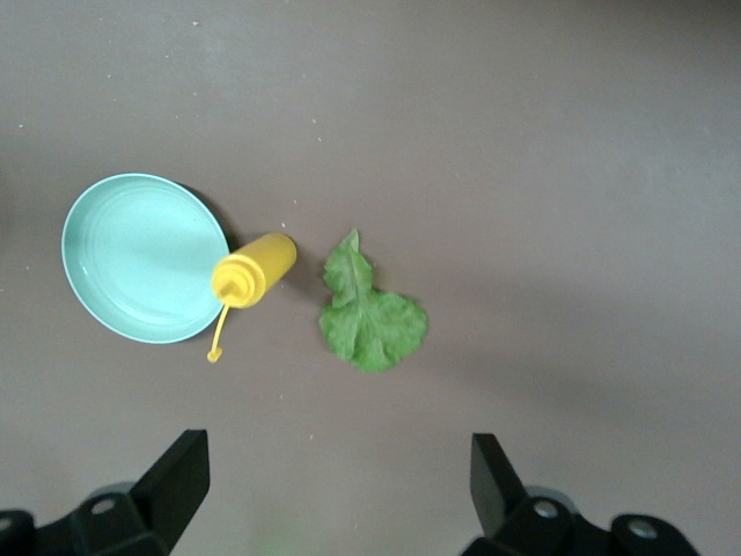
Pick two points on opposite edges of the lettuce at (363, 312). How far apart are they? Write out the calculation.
Physical span ≈ 14.5 cm
Endpoints: (324, 267), (402, 358)
Span in pixels = √((402 - 324)² + (358 - 267)²) = 120 px
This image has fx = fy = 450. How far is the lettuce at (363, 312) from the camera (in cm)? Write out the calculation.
Depth = focal length × physical span / span in pixels = 450 × 14.5 / 120 = 54.4 cm
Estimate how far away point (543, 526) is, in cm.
9.8
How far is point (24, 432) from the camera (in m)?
0.610
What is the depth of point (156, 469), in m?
0.122
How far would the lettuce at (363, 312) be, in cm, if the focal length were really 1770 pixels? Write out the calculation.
Depth = focal length × physical span / span in pixels = 1770 × 14.5 / 120 = 213.9 cm
